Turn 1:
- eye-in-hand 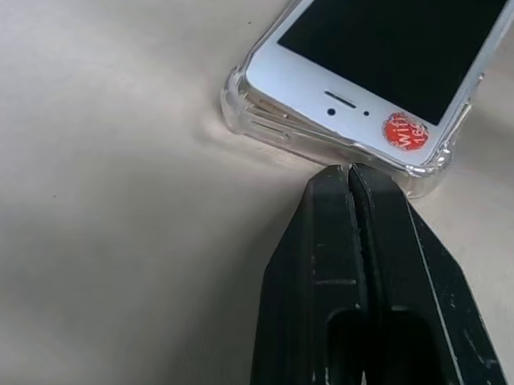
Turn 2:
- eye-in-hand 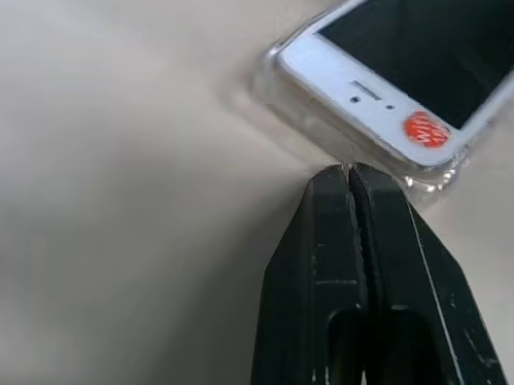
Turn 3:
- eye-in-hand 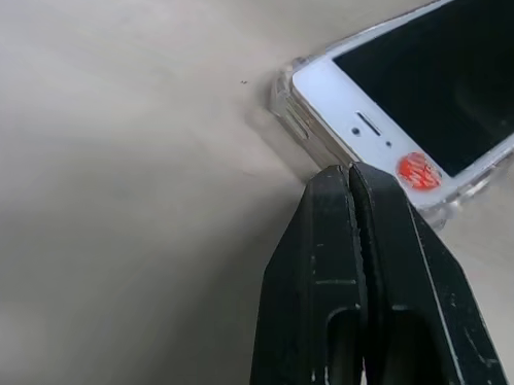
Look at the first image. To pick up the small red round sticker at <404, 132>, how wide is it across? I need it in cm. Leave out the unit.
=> 1.1
